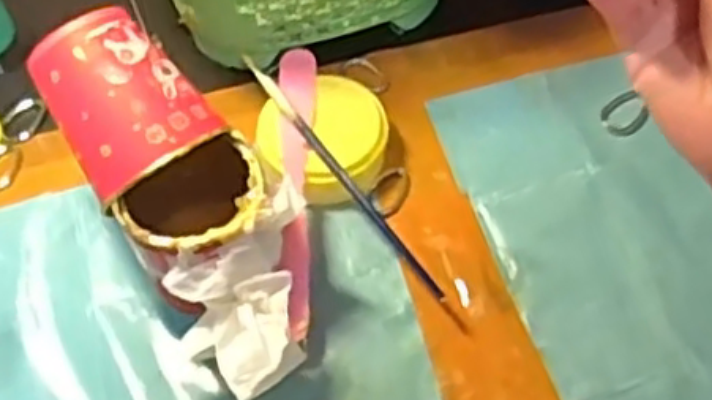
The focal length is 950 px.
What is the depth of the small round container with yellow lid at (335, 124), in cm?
50.7
